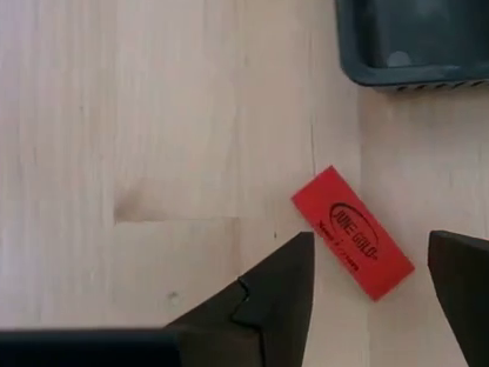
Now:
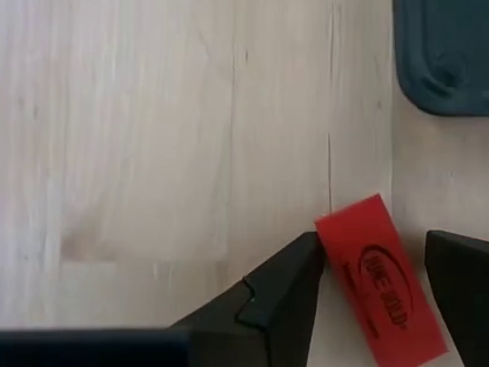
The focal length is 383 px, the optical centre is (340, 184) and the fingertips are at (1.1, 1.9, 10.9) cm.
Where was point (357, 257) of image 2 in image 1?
[328, 215]
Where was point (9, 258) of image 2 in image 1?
[76, 220]
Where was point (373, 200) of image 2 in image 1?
[329, 171]
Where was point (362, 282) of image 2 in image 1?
[336, 232]
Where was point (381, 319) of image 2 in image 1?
[356, 255]
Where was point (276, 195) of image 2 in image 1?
[274, 166]
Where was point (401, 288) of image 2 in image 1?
[366, 229]
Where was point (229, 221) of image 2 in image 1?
[239, 190]
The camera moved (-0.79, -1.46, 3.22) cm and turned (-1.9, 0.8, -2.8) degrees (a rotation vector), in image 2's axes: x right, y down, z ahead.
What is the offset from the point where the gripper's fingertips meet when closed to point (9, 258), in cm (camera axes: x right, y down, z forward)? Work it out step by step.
Match in image 1: (76, 220)
Lens distortion: small
Without the rotation = (76, 220) rotated by (1.9, -0.8, 2.8) degrees = (67, 194)
Shift in y = 194 - 258 = -64 px
Pixels from centre = 194 - 184 = 10 px
Depth = (focal length × move down - pixels from centre × move ahead) / shift = (383 × (-1.46) - 10 × 3.22) / (-64) = (-559.18 - 32.2) / (-64) = -591.38 / (-64) = 9.2 cm
Right of the camera = (x - centre x) × depth / focal length = (9 - 340) × 9.2 / 383 = -8.0 cm
Down from the camera = (y - centre y) × depth / focal length = (258 - 184) × 9.2 / 383 = 1.8 cm
Offset = (right, down, depth) - fingertips = (-8.0, 1.8, 9.2) - (1.1, 1.9, 10.9) = (-9.1, -0.1, -1.7) cm
Would closing now pinch that exact spot? no
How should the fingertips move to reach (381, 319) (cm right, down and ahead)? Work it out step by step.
Match in image 1: (356, 255)
Lens distortion: small
Without the rotation = (356, 255) rotated by (1.9, -0.8, 2.8) degrees = (347, 242)
Shift in y = 242 - 319 = -77 px
Pixels from centre = 242 - 184 = 58 px
Depth = (focal length × move down - pixels from centre × move ahead) / shift = (383 × (-1.46) - 58 × 3.22) / (-77) = (-559.18 - 186.76) / (-77) = -745.94 / (-77) = 9.7 cm
Right of the camera = (x - centre x) × depth / focal length = (381 - 340) × 9.7 / 383 = 1.0 cm
Down from the camera = (y - centre y) × depth / focal length = (319 - 184) × 9.7 / 383 = 3.4 cm
Offset = (right, down, depth) - fingertips = (1.0, 3.4, 9.7) - (1.1, 1.9, 10.9) = (-0.1, 1.5, -1.2) cm
Would closing now pinch that exact spot? maybe
